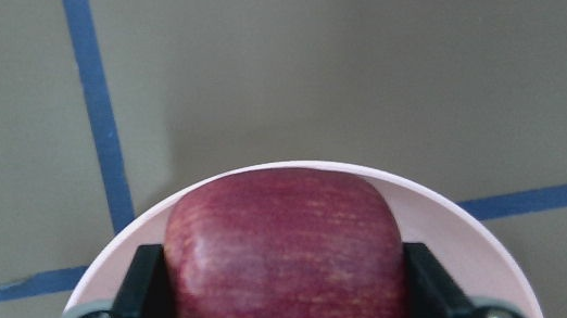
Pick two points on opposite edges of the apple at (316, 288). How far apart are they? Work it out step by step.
Physical size ≈ 5.8 cm
Edge pixels: (173, 288), (406, 288)
Size in pixels = 406 - 173 = 233 px
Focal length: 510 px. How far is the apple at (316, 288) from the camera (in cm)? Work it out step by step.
Depth = focal length × physical size / size in pixels = 510 × 5.8 / 233 = 12.7 cm
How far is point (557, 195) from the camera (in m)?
0.211
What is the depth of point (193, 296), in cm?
12.7
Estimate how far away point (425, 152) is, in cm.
20.5
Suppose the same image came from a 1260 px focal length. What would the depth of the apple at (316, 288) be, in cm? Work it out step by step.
Depth = focal length × physical size / size in pixels = 1260 × 5.8 / 233 = 31.4 cm
